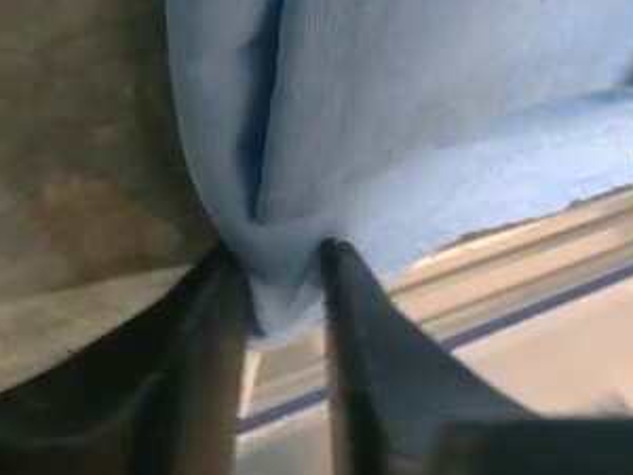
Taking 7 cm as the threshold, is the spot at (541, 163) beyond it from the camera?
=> yes
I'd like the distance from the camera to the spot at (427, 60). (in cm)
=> 10.5 cm
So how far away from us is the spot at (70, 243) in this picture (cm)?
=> 12.7 cm
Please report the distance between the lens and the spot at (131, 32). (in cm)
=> 9.4 cm
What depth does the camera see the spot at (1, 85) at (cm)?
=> 9.2 cm
